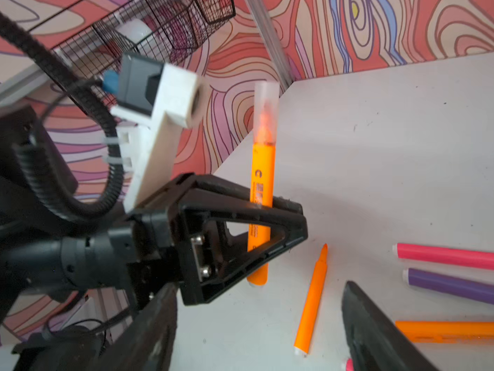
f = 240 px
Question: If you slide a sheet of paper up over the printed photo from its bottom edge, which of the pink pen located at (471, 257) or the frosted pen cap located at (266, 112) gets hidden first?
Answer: the pink pen

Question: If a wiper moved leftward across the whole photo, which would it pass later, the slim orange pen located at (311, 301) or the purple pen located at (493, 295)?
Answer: the slim orange pen

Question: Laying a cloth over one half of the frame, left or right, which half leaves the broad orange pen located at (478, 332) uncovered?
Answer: left

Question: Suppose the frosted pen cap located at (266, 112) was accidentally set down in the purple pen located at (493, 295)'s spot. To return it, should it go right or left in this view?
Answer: left

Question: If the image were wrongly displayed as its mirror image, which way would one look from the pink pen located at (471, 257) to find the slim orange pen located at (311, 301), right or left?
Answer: right

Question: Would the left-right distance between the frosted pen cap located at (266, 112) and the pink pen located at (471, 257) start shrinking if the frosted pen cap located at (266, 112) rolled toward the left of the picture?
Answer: no

